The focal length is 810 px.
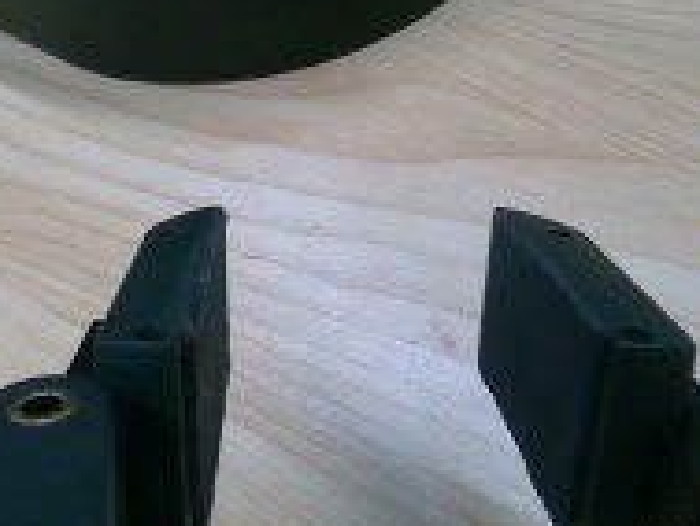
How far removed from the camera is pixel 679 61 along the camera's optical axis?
17.5 cm

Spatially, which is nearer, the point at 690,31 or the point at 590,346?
the point at 590,346

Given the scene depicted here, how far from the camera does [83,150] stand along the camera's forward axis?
18.0 cm

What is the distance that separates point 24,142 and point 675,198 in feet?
0.46

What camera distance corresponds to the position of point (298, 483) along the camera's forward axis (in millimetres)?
132

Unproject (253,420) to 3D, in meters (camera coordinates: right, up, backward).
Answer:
(-0.017, -0.027, -0.139)

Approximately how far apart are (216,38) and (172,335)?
0.12 metres

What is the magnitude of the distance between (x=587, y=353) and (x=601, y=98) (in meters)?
0.11

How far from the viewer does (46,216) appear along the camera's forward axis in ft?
0.56

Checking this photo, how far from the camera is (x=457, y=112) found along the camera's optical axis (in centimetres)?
17.3

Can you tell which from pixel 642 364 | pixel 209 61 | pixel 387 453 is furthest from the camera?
pixel 209 61

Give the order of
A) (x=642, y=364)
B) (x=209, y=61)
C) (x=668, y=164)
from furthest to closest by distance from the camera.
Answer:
(x=209, y=61) → (x=668, y=164) → (x=642, y=364)

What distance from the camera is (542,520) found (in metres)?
0.12

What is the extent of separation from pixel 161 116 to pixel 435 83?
6.3 cm

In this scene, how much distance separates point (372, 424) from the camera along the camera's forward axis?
0.14 metres

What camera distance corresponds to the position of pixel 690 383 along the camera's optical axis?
0.07 metres

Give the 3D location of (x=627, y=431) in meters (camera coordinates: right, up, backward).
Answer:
(0.026, -0.016, -0.077)

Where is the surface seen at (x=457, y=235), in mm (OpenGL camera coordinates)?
(20, 5, -156)

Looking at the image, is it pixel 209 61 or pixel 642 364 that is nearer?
pixel 642 364

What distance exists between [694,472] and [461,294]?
78mm

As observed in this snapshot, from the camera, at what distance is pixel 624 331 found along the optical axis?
0.08 metres

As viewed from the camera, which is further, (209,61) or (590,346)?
(209,61)

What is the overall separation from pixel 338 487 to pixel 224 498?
0.062 feet
